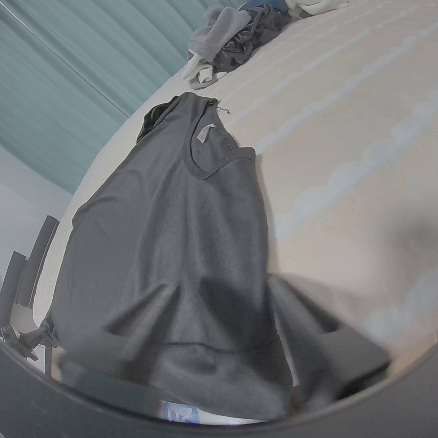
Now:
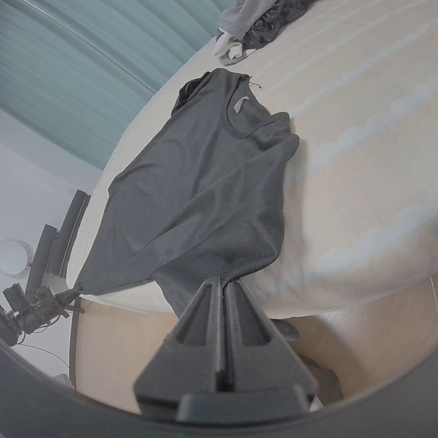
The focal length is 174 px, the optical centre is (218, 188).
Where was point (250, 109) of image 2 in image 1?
[215, 139]
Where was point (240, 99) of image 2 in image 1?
[205, 127]
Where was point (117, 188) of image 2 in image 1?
[80, 221]
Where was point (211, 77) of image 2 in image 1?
[178, 102]
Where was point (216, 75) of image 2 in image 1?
[184, 99]
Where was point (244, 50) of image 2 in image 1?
[215, 73]
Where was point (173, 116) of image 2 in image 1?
[138, 144]
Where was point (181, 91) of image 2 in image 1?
[146, 116]
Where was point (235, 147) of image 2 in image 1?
[197, 187]
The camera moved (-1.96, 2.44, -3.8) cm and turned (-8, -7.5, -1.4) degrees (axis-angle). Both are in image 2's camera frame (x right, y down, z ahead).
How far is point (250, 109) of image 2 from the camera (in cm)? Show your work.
Match in image 1: (215, 139)
Lens distortion: too large to triangulate
Depth ≈ 23.0 cm
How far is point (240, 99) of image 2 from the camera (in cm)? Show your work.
Match in image 1: (205, 127)
Lens distortion: too large to triangulate
Depth ≈ 25.7 cm
